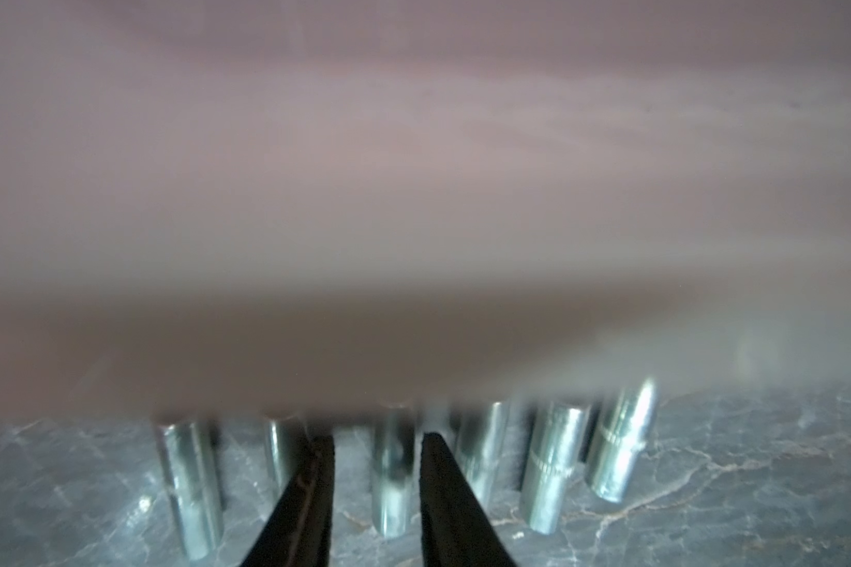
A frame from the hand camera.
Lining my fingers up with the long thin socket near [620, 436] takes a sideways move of 69 mm right.
